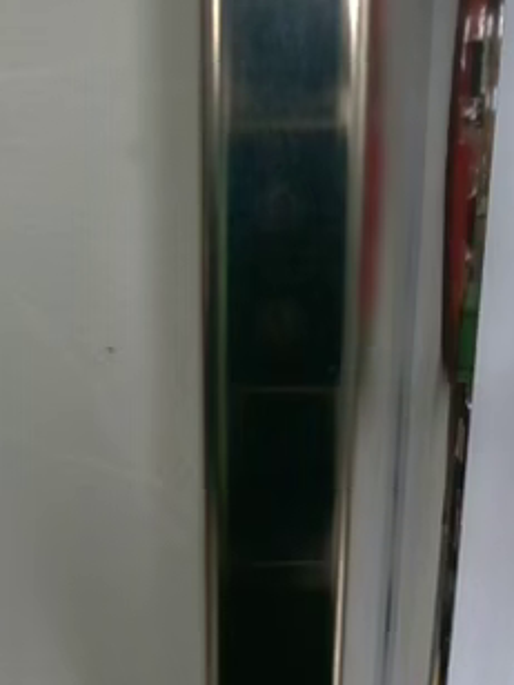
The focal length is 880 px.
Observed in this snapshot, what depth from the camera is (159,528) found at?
104mm

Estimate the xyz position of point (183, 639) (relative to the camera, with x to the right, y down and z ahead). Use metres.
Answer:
(-0.009, 0.037, 0.106)

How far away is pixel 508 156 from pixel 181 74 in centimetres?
3.5

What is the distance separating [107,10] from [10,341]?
3.7cm

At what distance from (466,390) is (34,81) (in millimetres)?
57

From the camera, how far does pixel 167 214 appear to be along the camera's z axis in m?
0.100

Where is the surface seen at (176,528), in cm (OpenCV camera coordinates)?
(-1.0, 2.2, 10.4)

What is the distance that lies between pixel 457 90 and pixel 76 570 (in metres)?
0.069

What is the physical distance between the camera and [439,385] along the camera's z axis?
0.304ft

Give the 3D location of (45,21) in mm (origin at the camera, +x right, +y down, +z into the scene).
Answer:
(-22, -33, 99)

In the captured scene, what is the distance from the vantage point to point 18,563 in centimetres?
10.8

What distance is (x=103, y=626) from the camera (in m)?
0.108

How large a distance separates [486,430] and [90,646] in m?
0.056

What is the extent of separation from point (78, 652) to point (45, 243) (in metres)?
0.051

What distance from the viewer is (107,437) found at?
104 mm

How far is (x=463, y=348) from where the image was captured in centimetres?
9.4

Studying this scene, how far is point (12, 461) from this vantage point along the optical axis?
0.348 feet

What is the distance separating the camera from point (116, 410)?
0.104m
